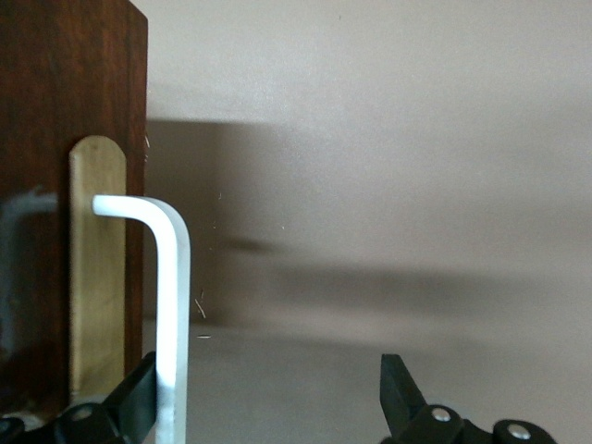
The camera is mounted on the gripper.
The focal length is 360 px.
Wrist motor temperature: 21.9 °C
I want the one farther from the camera, the point at (507, 134) or the handle seen at (171, 315).
Answer: point at (507, 134)
Calculate the distance from the point at (438, 223) to the point at (507, 134). [cm] Round it. Leave out the unit.
Answer: 8
Need depth of the point at (482, 43) from the camera. [cm] Round it. Leave out the unit.
Answer: 26
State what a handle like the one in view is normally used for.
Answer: It is normally gripped to pull or push something open or closed.
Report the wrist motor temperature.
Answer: 21.9 °C
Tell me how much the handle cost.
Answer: Can't tell from the photo.
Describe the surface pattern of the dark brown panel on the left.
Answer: It has a dark reddish-brown wood grain with streaks running up and down.
Not the pixel distance, the real one: how far is the point at (121, 235) from the handle seen at (171, 315)? [cm] Round it. Leave out the unit.
Answer: 5
